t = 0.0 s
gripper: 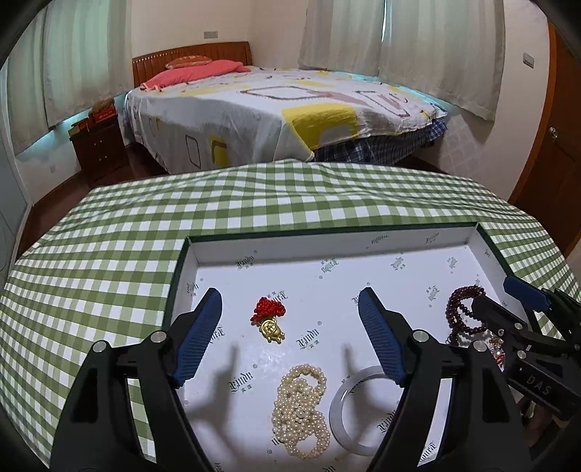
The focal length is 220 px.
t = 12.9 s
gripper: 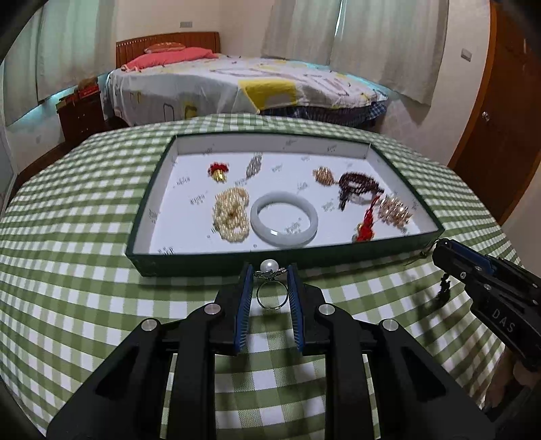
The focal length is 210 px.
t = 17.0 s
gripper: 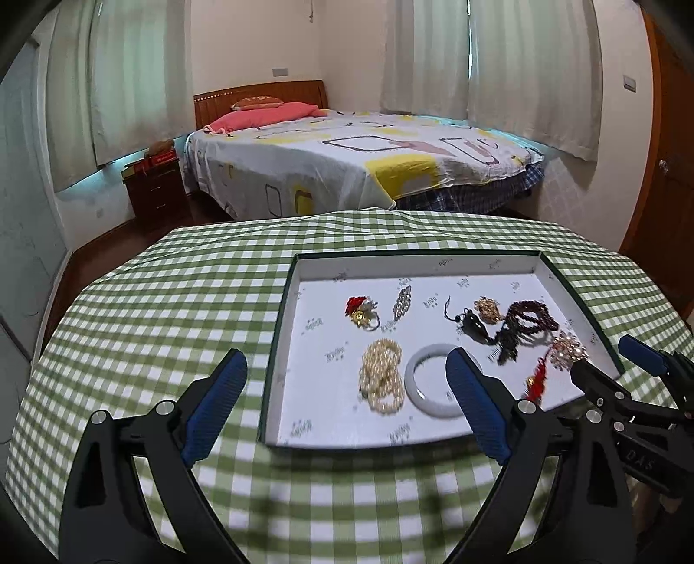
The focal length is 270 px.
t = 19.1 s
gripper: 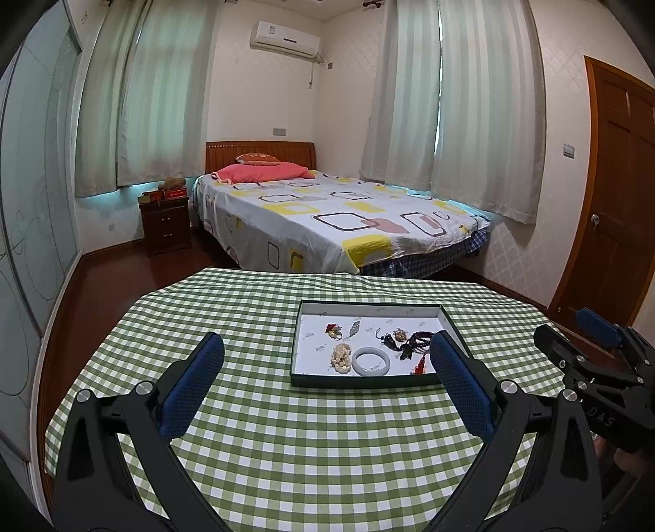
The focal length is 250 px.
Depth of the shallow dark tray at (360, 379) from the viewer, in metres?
0.358 m
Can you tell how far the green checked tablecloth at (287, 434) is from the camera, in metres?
0.289 m
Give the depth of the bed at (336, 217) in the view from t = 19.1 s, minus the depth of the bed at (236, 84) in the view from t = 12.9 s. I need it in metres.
0.605 m
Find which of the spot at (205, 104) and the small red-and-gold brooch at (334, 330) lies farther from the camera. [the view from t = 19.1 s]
The spot at (205, 104)
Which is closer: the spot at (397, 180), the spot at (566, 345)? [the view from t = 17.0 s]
The spot at (566, 345)
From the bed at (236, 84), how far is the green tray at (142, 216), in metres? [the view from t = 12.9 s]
0.440 m
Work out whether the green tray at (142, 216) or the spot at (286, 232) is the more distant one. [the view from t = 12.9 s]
The spot at (286, 232)
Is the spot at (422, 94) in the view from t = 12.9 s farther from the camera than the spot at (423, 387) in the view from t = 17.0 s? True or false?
True
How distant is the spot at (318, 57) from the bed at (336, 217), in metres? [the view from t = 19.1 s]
2.726 m
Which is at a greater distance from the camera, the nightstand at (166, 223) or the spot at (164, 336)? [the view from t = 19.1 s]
The nightstand at (166, 223)
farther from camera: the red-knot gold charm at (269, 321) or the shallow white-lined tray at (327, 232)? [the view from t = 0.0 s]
The shallow white-lined tray
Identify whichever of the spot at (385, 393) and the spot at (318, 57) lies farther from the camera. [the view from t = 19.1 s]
The spot at (318, 57)
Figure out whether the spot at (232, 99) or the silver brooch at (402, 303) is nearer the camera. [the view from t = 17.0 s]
The silver brooch at (402, 303)
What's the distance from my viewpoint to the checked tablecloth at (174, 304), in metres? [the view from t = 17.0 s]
0.287 m
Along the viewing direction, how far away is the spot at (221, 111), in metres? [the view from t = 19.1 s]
2.084 m
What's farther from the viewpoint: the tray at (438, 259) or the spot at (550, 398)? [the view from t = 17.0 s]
The tray at (438, 259)
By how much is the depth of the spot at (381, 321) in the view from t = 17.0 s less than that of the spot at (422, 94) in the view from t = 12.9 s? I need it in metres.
0.750 m
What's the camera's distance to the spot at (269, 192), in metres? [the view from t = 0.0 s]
0.292 m
